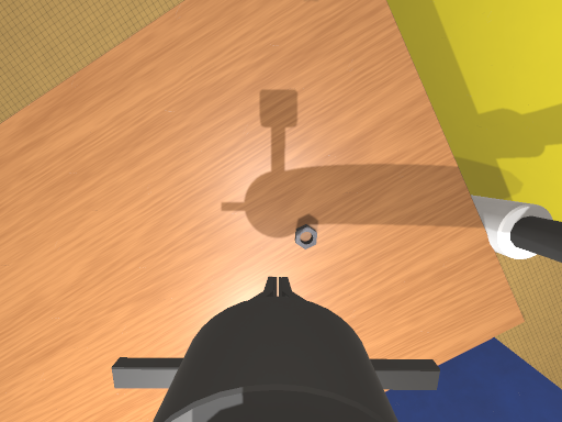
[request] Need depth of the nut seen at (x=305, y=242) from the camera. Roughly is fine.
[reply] 38 centimetres
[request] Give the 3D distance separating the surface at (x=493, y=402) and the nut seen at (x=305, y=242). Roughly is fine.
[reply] 53 centimetres
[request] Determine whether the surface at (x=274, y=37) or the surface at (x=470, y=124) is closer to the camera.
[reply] the surface at (x=274, y=37)
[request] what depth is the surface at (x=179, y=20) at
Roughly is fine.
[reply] 33 centimetres
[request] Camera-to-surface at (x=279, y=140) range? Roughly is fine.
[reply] 36 centimetres
